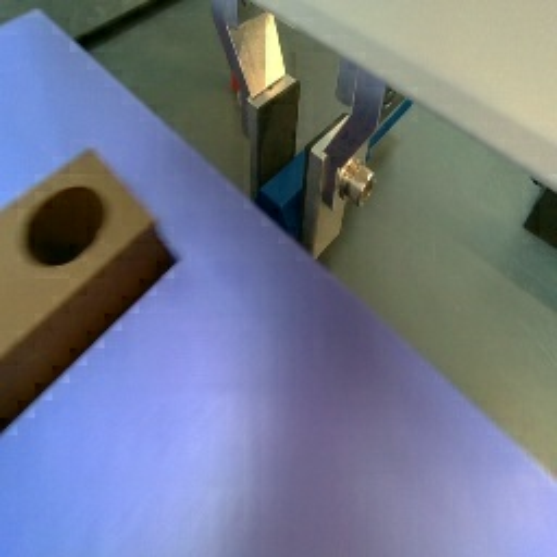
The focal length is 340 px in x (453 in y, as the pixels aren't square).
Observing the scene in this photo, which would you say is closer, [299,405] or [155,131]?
[299,405]

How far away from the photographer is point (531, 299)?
145 millimetres

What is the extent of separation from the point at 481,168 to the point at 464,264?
0.056m

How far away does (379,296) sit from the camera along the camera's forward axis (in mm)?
146

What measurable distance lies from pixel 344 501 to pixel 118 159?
0.309 feet

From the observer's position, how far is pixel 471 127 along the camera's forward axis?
6.3 centimetres

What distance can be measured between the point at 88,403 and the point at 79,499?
0.014 meters

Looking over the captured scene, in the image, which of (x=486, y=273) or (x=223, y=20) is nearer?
(x=223, y=20)

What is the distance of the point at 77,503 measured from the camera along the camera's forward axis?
62 mm

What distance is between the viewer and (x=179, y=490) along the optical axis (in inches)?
2.47

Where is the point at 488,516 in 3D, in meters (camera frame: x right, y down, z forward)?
(0.039, 0.032, 0.060)

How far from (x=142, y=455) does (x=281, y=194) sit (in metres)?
0.095

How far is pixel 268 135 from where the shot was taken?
137 millimetres

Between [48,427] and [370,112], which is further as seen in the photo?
[370,112]

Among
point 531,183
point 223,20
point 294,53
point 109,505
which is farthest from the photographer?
point 294,53

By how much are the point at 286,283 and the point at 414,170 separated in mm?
131

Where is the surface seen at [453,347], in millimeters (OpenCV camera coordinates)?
(73, 20, 136)

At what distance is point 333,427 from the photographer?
6.8 centimetres

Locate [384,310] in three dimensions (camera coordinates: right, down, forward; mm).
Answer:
(47, 9, 143)

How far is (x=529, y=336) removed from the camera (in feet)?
0.451

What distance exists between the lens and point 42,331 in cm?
6.9

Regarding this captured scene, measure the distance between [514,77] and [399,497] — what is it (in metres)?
0.058

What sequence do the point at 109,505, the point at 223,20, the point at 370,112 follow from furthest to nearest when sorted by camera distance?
the point at 223,20 > the point at 370,112 > the point at 109,505
